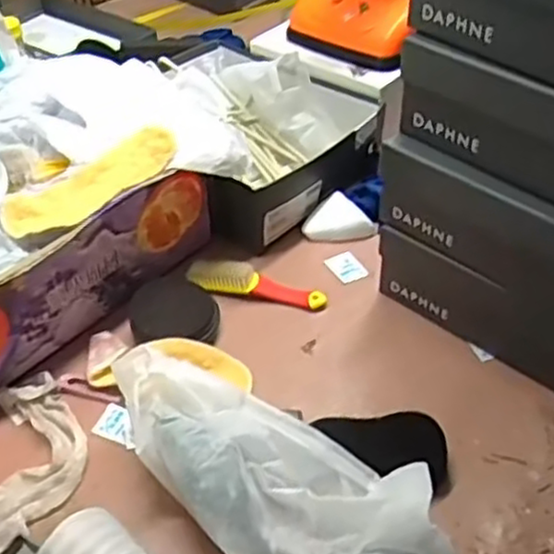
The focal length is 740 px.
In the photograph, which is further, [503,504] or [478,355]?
[478,355]

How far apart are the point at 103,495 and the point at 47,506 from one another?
4.9cm

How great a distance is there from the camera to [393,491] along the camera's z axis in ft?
1.882

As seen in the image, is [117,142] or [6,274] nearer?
[6,274]

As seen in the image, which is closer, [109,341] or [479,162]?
[479,162]

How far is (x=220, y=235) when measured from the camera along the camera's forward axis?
0.872m

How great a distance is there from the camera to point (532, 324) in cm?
69.9

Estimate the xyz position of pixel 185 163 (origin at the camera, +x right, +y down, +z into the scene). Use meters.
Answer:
(-0.095, -0.117, 0.769)

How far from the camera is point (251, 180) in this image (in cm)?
96.0

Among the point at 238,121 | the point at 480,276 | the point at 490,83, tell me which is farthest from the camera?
the point at 238,121

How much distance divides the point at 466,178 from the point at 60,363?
447 millimetres

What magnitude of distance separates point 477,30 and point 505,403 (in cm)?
34.4

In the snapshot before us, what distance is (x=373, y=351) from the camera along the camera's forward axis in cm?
76.1

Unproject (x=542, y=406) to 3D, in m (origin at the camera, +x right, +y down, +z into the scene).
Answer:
(0.254, 0.124, 0.717)

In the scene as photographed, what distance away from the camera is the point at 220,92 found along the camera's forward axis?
1.033 meters

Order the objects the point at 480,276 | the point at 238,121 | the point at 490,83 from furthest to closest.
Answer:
the point at 238,121, the point at 480,276, the point at 490,83

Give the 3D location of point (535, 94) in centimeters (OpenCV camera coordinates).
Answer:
(20.7, -14.6, 60.4)

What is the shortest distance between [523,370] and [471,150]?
0.229 meters

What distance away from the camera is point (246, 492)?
1.851ft

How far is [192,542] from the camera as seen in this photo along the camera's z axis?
0.629 meters

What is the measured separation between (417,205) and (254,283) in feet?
0.657

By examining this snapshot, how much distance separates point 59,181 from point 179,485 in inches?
13.69

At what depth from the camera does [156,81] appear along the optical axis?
83.6 centimetres
